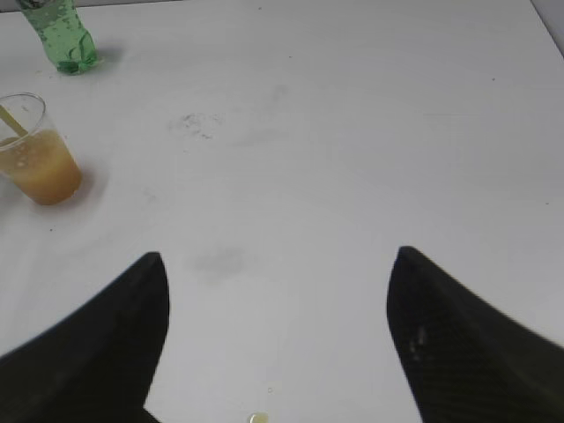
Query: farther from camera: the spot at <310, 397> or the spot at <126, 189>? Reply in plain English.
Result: I'd go with the spot at <126, 189>.
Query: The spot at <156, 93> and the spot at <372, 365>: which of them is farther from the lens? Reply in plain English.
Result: The more distant is the spot at <156, 93>.
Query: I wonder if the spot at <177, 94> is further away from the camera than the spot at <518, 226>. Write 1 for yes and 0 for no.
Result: 1
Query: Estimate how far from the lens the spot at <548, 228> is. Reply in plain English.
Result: It's 36.8 cm away.
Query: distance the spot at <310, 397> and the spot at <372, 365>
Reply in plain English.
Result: Looks like 5.0 cm.
